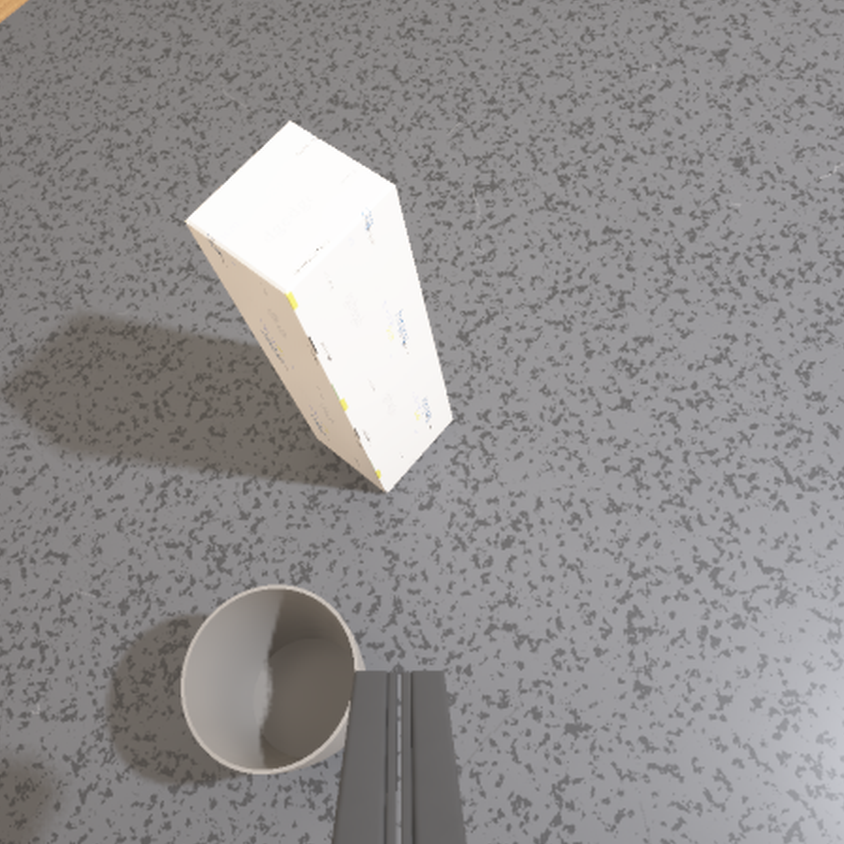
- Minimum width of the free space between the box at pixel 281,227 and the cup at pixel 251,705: 4.9 cm
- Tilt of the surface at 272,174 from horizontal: 0°
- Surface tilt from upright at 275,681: 90°
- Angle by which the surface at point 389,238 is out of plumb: 0°
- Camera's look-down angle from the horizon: 65°
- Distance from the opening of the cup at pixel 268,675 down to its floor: 4.6 cm
